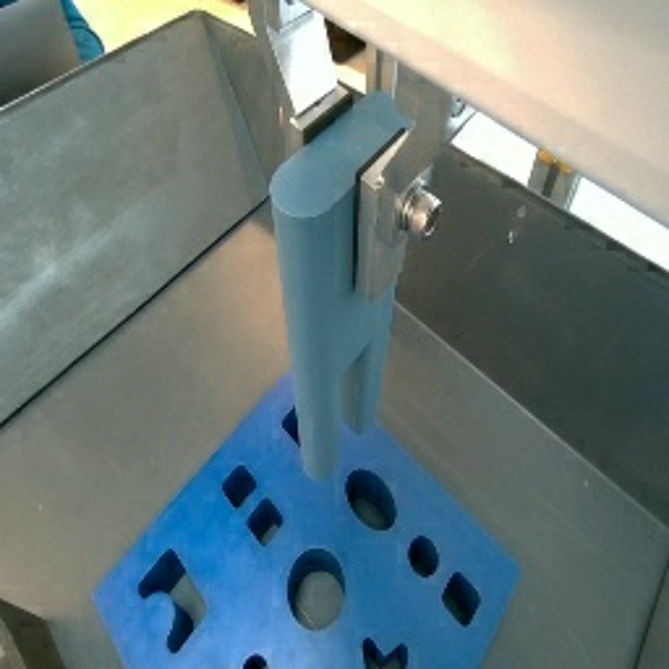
**Question:** Which is farther from the spot the photo was taken from, the surface at column 437, row 526 or the surface at column 56, row 419?
**Answer:** The surface at column 56, row 419.

**Question:** What's the range from the camera to the surface at column 620, row 422? Use cm.
**Answer:** About 36.0 centimetres.

**Question:** is the camera less than 50 centimetres away from the block @ column 312, row 563
**Answer:** Yes.

